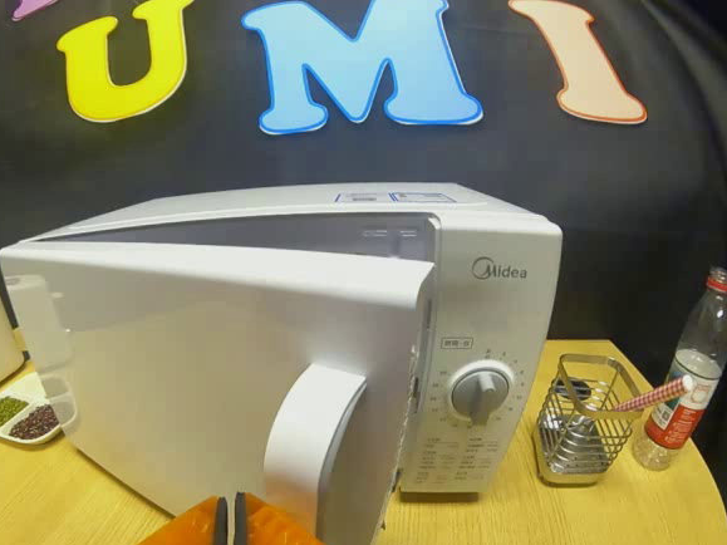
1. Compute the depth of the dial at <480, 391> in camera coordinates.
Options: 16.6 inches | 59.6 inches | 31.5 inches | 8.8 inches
8.8 inches
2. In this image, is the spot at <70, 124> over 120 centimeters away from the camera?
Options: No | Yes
No
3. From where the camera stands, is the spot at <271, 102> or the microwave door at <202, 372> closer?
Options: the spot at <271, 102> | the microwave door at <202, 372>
the microwave door at <202, 372>
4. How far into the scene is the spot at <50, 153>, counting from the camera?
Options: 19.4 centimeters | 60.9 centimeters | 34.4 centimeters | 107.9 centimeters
60.9 centimeters
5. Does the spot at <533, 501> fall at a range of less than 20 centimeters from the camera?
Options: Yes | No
No
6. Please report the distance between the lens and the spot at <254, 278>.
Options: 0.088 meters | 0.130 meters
0.130 meters
